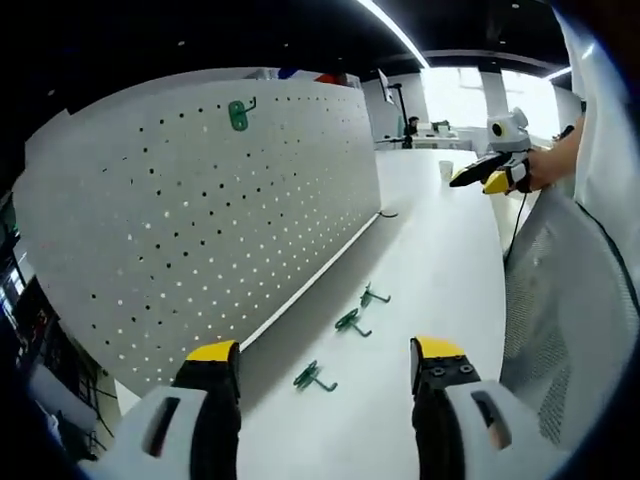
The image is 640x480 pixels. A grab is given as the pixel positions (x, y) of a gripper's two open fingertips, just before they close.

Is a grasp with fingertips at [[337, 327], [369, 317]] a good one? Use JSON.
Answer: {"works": false, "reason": "finger_hits_object"}

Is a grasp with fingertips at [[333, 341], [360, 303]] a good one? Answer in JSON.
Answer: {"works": false, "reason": "blocked"}

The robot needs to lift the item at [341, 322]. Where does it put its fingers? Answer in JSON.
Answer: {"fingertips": [[330, 334], [365, 310]]}

